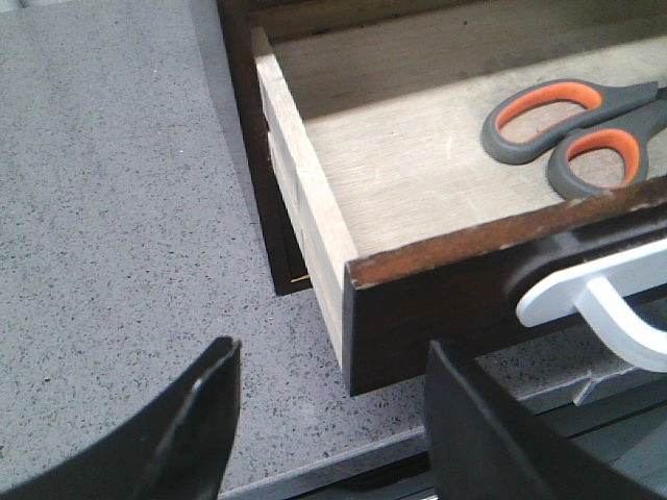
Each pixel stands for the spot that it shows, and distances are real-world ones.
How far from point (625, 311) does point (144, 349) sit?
27.8cm

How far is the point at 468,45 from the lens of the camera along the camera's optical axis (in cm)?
32.4

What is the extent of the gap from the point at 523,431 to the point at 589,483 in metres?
0.013

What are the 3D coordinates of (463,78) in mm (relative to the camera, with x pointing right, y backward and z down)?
(77, -308, -90)

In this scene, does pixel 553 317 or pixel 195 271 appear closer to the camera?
pixel 553 317

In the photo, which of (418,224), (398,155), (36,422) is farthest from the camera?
(36,422)

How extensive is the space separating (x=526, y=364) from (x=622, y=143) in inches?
5.55

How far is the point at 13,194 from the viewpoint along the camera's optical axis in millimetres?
425

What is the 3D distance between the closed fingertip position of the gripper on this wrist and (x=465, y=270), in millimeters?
51

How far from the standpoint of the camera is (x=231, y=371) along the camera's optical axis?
4.03 inches

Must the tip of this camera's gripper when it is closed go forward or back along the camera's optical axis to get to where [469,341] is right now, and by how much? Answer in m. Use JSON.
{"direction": "forward", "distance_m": 0.064}

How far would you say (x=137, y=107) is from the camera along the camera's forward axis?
19.56 inches

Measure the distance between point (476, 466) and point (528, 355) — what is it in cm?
26.0

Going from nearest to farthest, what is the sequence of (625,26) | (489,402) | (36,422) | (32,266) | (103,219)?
(489,402)
(36,422)
(625,26)
(32,266)
(103,219)

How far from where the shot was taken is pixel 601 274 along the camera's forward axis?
161mm

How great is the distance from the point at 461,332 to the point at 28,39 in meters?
0.614

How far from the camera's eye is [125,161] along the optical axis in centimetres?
44.7

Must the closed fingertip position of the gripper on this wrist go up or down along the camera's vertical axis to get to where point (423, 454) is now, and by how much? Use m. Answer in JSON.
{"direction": "down", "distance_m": 0.101}

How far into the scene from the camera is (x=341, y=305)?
15.9 cm

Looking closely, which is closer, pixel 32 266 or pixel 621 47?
pixel 621 47

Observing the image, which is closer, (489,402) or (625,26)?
(489,402)

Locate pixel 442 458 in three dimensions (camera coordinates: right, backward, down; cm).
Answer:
(2.1, -10.0, 4.5)

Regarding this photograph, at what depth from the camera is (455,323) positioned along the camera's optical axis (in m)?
0.167

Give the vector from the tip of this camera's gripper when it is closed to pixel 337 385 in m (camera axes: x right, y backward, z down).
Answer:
(0.002, -0.196, 0.062)

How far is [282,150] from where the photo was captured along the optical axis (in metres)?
0.211

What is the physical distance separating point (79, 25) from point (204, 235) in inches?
14.70

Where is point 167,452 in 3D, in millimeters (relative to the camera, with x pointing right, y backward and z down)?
(-22, -70, 30)
